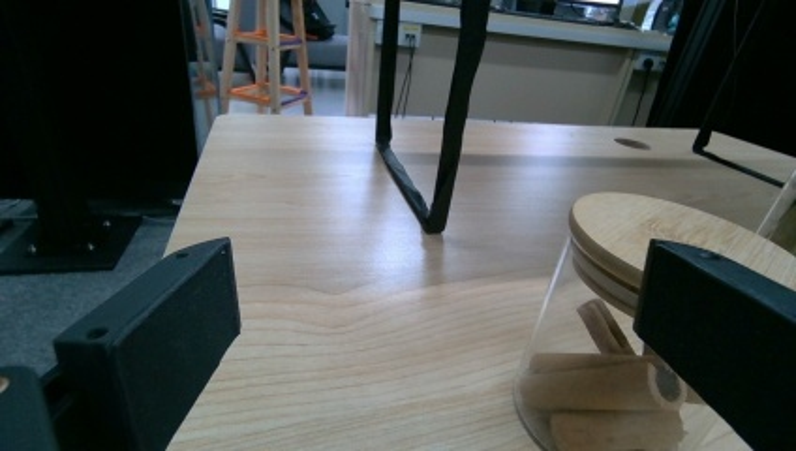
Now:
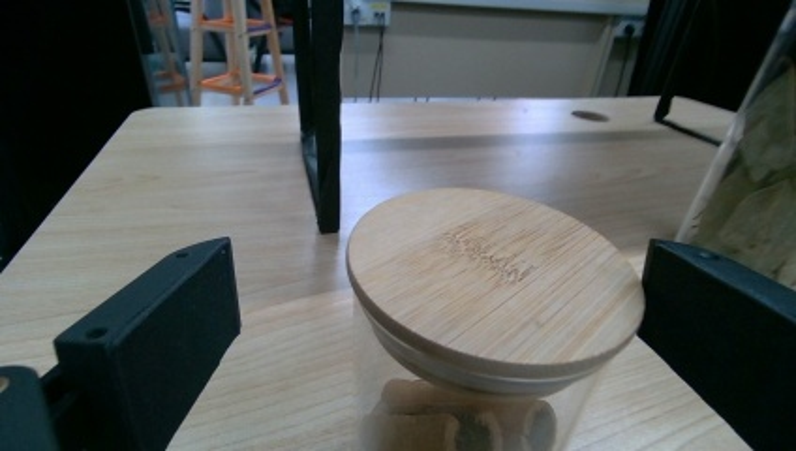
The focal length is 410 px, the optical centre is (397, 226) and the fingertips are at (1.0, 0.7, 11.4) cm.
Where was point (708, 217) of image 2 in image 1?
[780, 236]
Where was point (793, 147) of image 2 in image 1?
out of view
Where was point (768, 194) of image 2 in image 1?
out of view
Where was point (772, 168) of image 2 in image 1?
out of view
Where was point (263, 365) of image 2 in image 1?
[417, 338]
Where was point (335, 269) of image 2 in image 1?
[448, 264]
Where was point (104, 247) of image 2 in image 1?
[241, 233]
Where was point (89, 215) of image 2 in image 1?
[217, 205]
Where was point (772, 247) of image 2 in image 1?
out of view
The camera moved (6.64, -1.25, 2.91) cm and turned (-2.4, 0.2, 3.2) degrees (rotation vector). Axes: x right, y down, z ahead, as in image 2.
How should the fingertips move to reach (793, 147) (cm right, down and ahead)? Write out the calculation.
In image 1: out of view, so can't triangulate
Depth by eye ~ 23.3 cm
Right of the camera ~ 22.7 cm
Down from the camera ~ -4.5 cm
Offset = (right, down, depth) - fingertips = (22.7, -4.5, 23.3) - (1.0, 0.7, 11.4) = (21.7, -5.2, 11.9) cm
Would the fingertips close on that exact spot? no
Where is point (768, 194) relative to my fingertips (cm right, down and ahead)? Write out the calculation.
In image 1: out of view, so can't triangulate
Depth by eye ~ 24.3 cm
Right of the camera ~ 22.3 cm
Down from the camera ~ -1.9 cm
Offset = (right, down, depth) - fingertips = (22.3, -1.9, 24.3) - (1.0, 0.7, 11.4) = (21.3, -2.6, 12.9) cm
Would the fingertips close on that exact spot? no
